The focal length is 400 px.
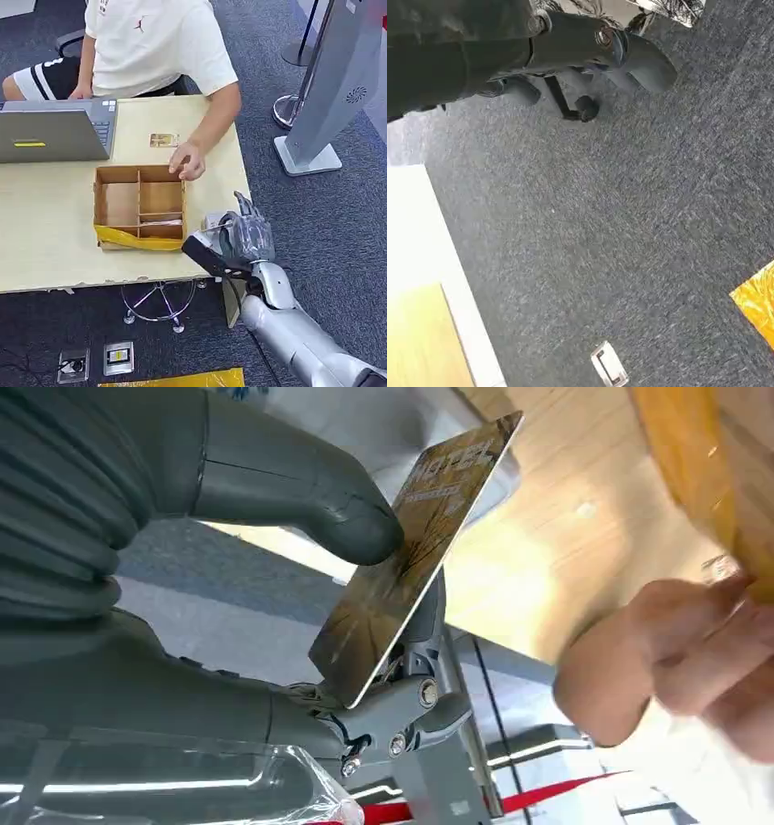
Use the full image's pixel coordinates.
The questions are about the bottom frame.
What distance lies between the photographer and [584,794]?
14.420 ft

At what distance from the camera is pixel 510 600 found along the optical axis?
1.115 feet

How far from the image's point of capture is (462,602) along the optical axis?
0.32m

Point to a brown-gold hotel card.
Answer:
(402,560)
